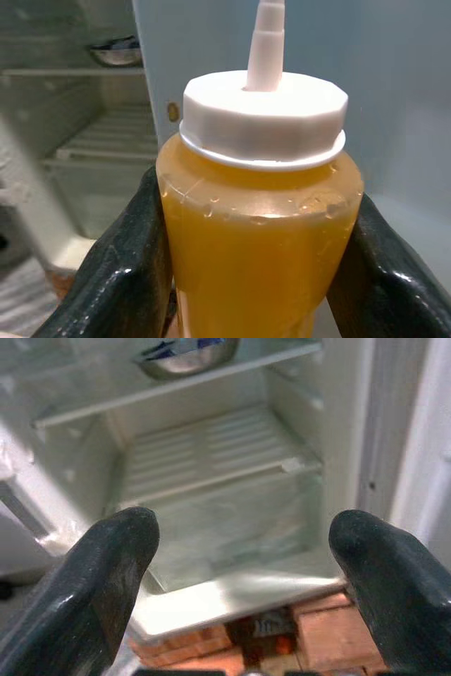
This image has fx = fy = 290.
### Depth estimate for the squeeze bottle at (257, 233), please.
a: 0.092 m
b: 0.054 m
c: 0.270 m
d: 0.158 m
b: 0.054 m

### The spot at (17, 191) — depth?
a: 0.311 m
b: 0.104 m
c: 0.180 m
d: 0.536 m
d: 0.536 m

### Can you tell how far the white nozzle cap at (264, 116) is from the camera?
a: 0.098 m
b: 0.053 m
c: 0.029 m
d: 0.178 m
b: 0.053 m

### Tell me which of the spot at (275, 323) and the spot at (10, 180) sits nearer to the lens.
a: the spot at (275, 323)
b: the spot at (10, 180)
a: the spot at (275, 323)

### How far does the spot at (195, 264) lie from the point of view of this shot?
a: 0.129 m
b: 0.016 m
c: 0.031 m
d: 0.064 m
d: 0.064 m

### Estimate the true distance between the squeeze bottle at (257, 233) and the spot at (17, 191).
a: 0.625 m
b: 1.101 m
a: 0.625 m

